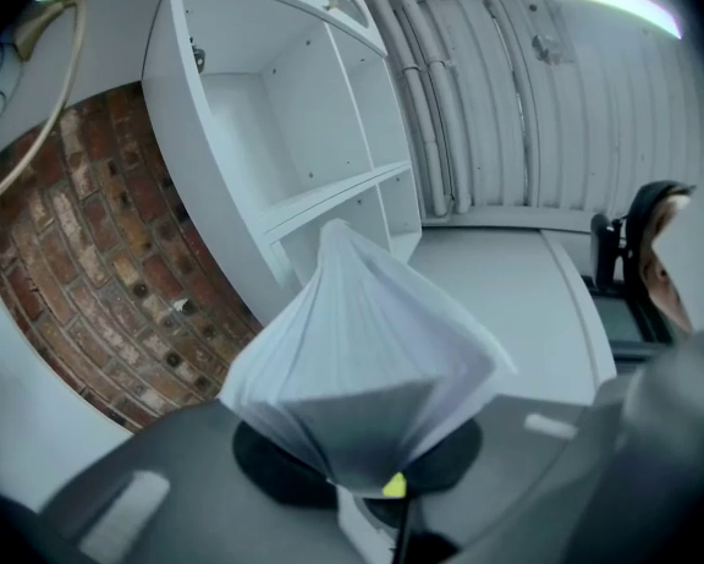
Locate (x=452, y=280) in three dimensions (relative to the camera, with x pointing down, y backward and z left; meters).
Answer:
(-0.004, -0.810, -0.474)

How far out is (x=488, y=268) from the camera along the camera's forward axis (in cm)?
79.6

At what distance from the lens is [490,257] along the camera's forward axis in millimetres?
850

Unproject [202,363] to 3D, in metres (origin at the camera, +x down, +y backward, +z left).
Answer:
(0.175, -0.307, 0.314)

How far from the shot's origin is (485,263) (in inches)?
32.53

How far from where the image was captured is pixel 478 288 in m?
0.73

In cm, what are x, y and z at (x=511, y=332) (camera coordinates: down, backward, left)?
(17.9, -52.6, -56.2)

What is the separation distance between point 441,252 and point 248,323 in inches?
39.98

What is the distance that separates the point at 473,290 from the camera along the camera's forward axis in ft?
2.39

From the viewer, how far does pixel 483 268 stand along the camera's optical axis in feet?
2.65

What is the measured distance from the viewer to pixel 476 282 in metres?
0.76

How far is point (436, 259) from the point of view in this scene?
961 millimetres

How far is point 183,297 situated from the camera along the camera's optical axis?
273 mm
